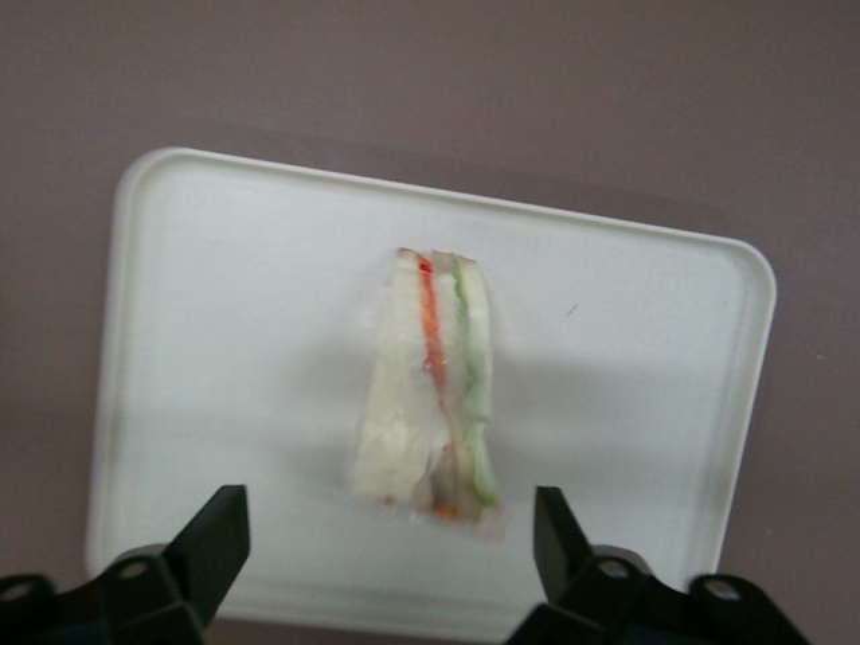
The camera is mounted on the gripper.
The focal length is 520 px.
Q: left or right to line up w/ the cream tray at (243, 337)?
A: left
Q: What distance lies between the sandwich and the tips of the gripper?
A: about 14.4 cm
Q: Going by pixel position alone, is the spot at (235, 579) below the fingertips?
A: yes
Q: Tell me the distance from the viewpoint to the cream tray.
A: about 29.5 cm
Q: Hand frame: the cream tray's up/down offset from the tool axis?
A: up: 2.5 cm
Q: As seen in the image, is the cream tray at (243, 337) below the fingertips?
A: no
